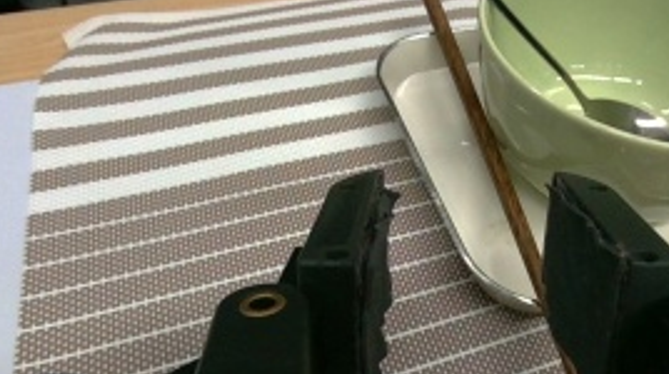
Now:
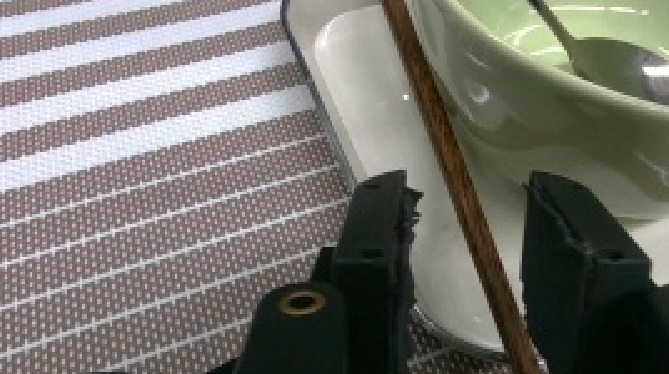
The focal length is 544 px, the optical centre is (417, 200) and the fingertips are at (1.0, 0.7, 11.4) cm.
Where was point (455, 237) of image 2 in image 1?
[501, 231]
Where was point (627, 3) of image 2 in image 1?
[627, 75]
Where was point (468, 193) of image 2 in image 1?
[513, 199]
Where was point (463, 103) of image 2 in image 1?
[511, 137]
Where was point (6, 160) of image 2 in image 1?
[140, 172]
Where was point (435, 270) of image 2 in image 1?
[485, 256]
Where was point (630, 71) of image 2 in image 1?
[627, 122]
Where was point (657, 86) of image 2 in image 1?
[646, 132]
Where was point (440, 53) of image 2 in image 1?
[496, 102]
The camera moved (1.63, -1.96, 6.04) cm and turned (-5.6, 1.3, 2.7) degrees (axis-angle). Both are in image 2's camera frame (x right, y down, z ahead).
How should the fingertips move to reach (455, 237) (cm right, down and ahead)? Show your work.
Same point in image 1: (501, 231)
Lens distortion: small
Without the rotation = (501, 231) rotated by (5.6, -1.3, -2.7) degrees = (488, 174)
Disparity in y = 174 - 237 = -63 px
Pixels from centre = 174 - 200 = -26 px
Depth = (focal length * move down - pixels from centre * move ahead) / disparity = (544 * (-1.96) - (-26) * 6.04) / (-63) = (-1066.24 - (-157.04)) / (-63) = -909.2 / (-63) = 14.4 cm
Right of the camera = (x - centre x) * depth / focal length = (455 - 417) * 14.4 / 544 = 1.0 cm
Down from the camera = (y - centre y) * depth / focal length = (237 - 200) * 14.4 / 544 = 1.0 cm
Offset = (right, down, depth) - fingertips = (1.0, 1.0, 14.4) - (1.0, 0.7, 11.4) = (0.0, 0.3, 3.0) cm
Would closing now pinch that exact spot? no
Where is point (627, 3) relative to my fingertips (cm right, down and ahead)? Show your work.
Same point in image 1: (627, 75)
Lens distortion: small
Without the rotation = (627, 75) rotated by (5.6, -1.3, -2.7) degrees = (611, 9)
Disparity in x = 611 - 627 = -16 px
Pixels from centre = 611 - 417 = 194 px
Depth = (focal length * move right - pixels from centre * move ahead) / disparity = (544 * 1.63 - 194 * 6.04) / (-16) = (886.72 - 1171.76) / (-16) = -285.04 / (-16) = 17.8 cm
Right of the camera = (x - centre x) * depth / focal length = (627 - 417) * 17.8 / 544 = 6.9 cm
Down from the camera = (y - centre y) * depth / focal length = (3 - 200) * 17.8 / 544 = -6.4 cm
Offset = (right, down, depth) - fingertips = (6.9, -6.4, 17.8) - (1.0, 0.7, 11.4) = (5.9, -7.1, 6.4) cm
Would closing now pinch that exact spot? no
